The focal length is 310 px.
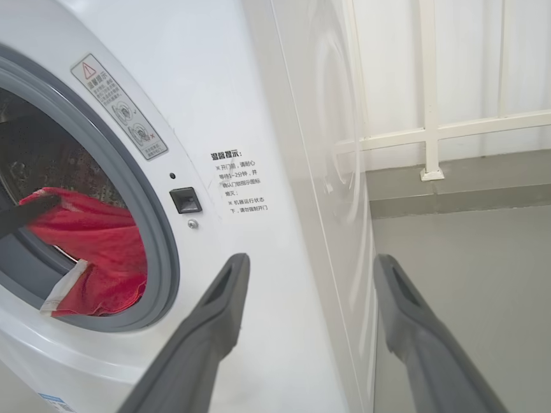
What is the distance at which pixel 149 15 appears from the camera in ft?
0.607

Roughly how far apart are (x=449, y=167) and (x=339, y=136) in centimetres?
80.6

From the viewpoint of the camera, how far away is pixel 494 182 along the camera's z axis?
88.1 centimetres

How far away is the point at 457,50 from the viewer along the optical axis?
0.817m

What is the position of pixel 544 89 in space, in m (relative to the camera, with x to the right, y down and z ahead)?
(0.757, -0.332, 0.800)

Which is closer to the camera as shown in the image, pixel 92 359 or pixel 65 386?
pixel 92 359

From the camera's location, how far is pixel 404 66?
86.3cm

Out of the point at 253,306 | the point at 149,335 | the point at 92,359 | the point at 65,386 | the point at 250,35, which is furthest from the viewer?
the point at 65,386

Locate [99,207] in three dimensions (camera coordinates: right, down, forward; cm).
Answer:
(-20.6, 0.2, 38.2)

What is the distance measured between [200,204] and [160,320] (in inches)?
7.15

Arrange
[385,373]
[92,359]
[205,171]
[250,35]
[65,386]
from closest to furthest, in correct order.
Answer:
[250,35], [205,171], [92,359], [65,386], [385,373]

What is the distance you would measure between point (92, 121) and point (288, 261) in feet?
0.625

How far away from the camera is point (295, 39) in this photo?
24.0 cm

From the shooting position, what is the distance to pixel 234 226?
0.778ft

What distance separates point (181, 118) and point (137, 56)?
44mm

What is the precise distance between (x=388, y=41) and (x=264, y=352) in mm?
875

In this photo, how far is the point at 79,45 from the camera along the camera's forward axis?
0.226m

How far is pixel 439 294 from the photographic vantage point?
684 millimetres

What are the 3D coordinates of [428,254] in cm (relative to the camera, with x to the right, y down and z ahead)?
(41.9, 13.2, 81.6)

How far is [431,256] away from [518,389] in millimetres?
384

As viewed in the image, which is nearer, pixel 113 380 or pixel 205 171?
pixel 205 171

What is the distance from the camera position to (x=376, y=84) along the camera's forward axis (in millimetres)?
912
